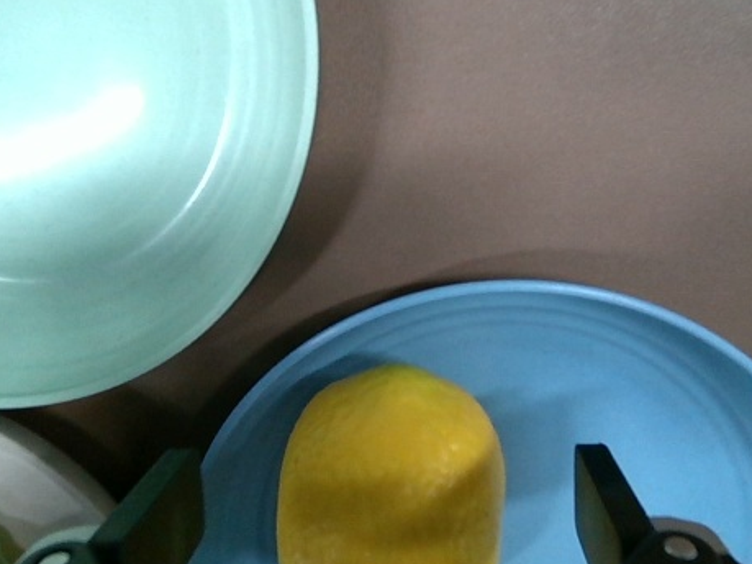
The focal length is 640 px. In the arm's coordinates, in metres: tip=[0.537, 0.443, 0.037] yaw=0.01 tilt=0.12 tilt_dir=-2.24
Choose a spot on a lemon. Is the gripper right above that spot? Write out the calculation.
Lemon: pixel (392, 463)
Going straight down, the gripper lands at: (389, 454)
Gap right in the image ≈ 0.003 m
Gap up in the image ≈ 0.007 m
Image right, in the arm's axes = (cos(yaw), sin(yaw)) = (cos(0.01), sin(0.01)) = (1.000, 0.010)
Image up, in the arm's axes = (-sin(yaw), cos(yaw)) = (-0.010, 1.000)
Move = gap right * image right + gap up * image up = 0.003 * (1.000, 0.010) + 0.007 * (-0.010, 1.000) = (0.003, 0.007) m
Target = tip + move = (0.537, 0.443) + (0.003, 0.007) = (0.540, 0.450) m
Length of the move = sqrt(0.003^2 + 0.007^2) = 0.008 m
Lined up (within 0.02 m)? 0.008 < 0.02, so yes
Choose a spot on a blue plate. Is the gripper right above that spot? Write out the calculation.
Blue plate: pixel (570, 364)
Going straight down, the gripper lands at: (389, 454)
Gap right in the image ≈ 0.049 m
Gap up in the image ≈ 0.016 m
Image right, in the arm's axes = (cos(yaw), sin(yaw)) = (cos(0.01), sin(0.01)) = (1.000, 0.010)
Image up, in the arm's axes = (-sin(yaw), cos(yaw)) = (-0.010, 1.000)
Move = gap right * image right + gap up * image up = 0.049 * (1.000, 0.010) + 0.016 * (-0.010, 1.000) = (0.049, 0.016) m
Target = tip + move = (0.537, 0.443) + (0.049, 0.016) = (0.586, 0.459) m
Length of the move = sqrt(0.049^2 + 0.016^2) = 0.052 m
Lined up (within 0.02 m)? 0.052 >= 0.02, so no
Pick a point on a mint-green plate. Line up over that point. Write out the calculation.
Mint-green plate: pixel (112, 40)
Going straight down, the gripper lands at: (389, 454)
Gap right in the image ≈ -0.073 m
Gap up in the image ≈ 0.106 m
Image right, in the arm's axes = (cos(yaw), sin(yaw)) = (cos(0.01), sin(0.01)) = (1.000, 0.010)
Image up, in the arm's axes = (-sin(yaw), cos(yaw)) = (-0.010, 1.000)
Move = gap right * image right + gap up * image up = -0.073 * (1.000, 0.010) + 0.106 * (-0.010, 1.000) = (-0.074, 0.105) m
Target = tip + move = (0.537, 0.443) + (-0.074, 0.105) = (0.463, 0.548) m
Length of the move = sqrt((-0.074)^2 + 0.105^2) = 0.128 m
Lined up before the move (within 0.02 m)? 0.128 >= 0.02, so no
